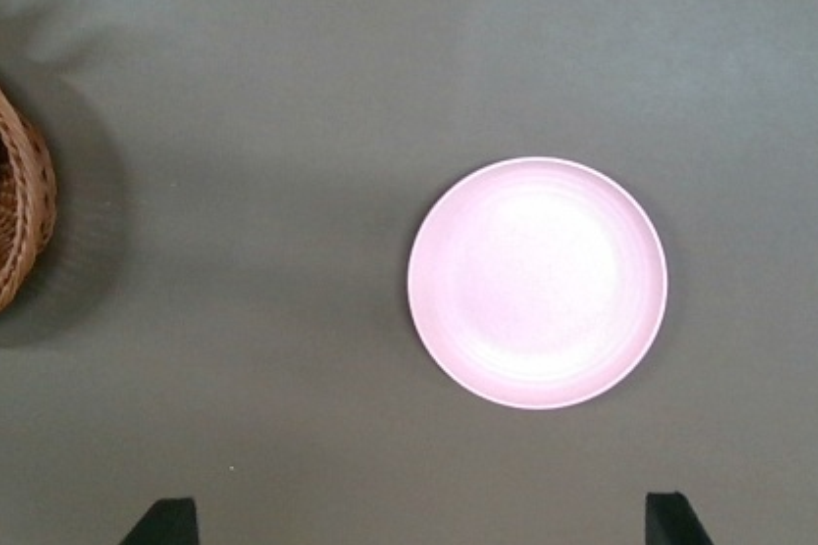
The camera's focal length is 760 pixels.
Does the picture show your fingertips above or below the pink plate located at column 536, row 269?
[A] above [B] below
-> B
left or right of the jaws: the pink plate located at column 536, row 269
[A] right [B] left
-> A
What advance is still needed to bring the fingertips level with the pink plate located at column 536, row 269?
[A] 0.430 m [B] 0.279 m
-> A
